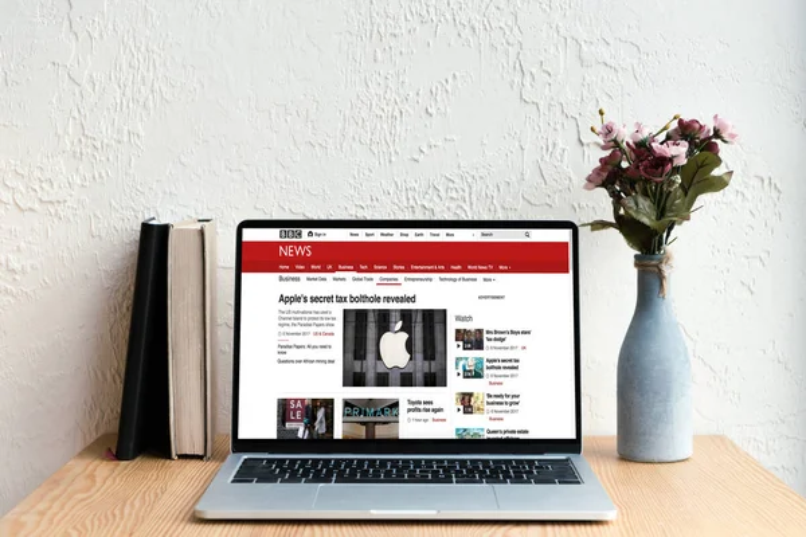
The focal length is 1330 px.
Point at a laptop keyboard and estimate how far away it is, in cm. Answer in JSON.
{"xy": [406, 471], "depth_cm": 110.5}
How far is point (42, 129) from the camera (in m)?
1.255
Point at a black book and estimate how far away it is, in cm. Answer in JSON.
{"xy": [148, 351], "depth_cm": 117.6}
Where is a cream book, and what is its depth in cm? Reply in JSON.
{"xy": [190, 336], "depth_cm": 116.5}
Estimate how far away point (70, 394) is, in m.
1.270
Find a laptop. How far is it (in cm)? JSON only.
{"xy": [405, 373], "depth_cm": 116.4}
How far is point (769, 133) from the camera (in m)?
1.253
